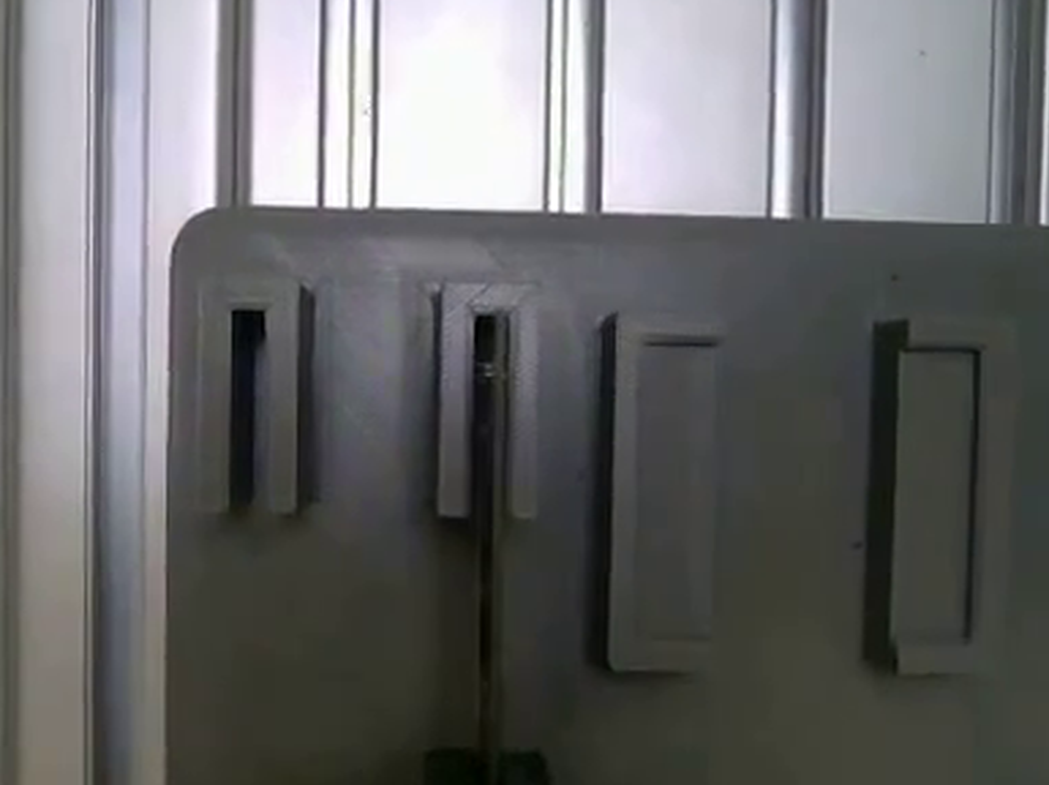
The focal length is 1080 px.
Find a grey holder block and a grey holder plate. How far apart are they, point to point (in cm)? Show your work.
Grey holder block: pixel (663, 453), depth ≈ 17.8 cm
Grey holder plate: pixel (837, 625), depth ≈ 18.6 cm
Gap across the image ≈ 4.4 cm
Depth gap = 18.6 - 17.8 = 0.8 cm
Straight-line distance = sqrt(gap across the image^2 + depth gap^2) = sqrt(4.4^2 + 0.8^2) = 4.5 cm
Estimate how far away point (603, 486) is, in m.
0.183
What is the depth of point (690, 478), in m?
0.178
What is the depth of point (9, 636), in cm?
19.0
